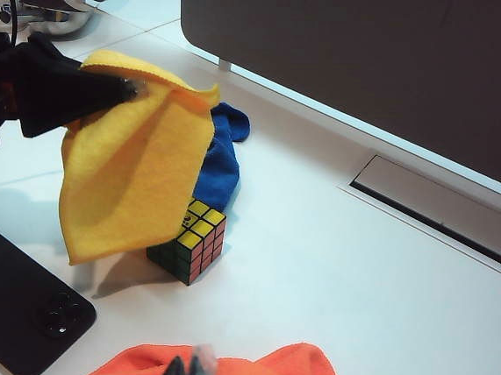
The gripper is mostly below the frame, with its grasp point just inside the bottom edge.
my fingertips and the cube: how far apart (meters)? 0.271
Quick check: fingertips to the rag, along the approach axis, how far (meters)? 0.221
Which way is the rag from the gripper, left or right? left
